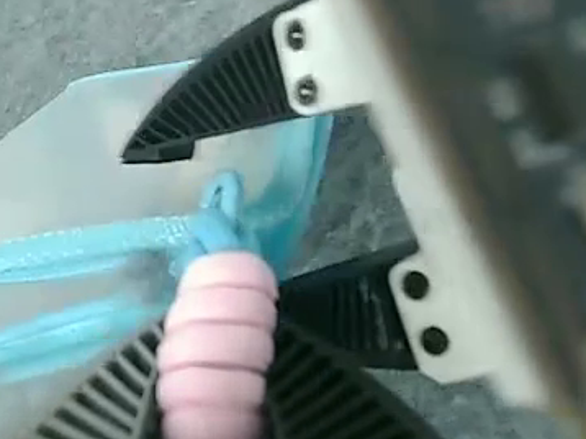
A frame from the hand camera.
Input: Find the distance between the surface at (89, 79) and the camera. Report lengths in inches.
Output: 14 inches
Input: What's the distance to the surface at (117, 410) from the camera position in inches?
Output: 4 inches
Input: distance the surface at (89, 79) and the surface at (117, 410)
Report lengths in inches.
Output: 11 inches
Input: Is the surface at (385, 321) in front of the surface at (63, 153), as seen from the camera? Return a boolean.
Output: true
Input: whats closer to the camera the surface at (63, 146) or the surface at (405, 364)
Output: the surface at (405, 364)
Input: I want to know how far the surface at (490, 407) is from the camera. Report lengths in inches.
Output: 10 inches
